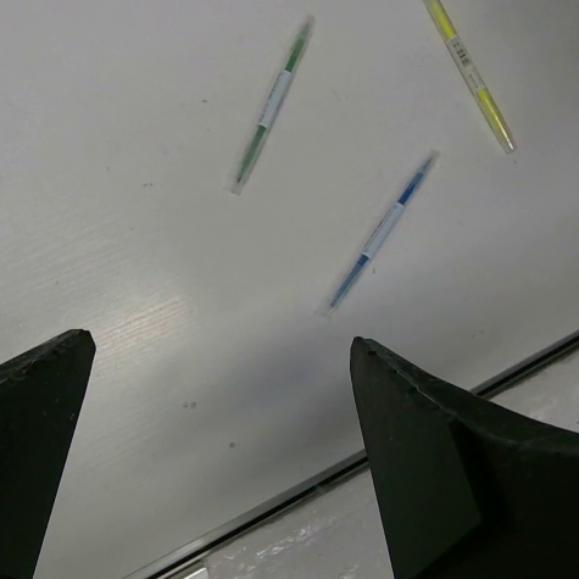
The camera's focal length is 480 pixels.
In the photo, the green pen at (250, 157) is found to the right of the gripper.
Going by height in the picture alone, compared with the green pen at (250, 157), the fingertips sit lower.
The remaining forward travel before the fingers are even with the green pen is 21.9 cm.
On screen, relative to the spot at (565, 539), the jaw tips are higher.
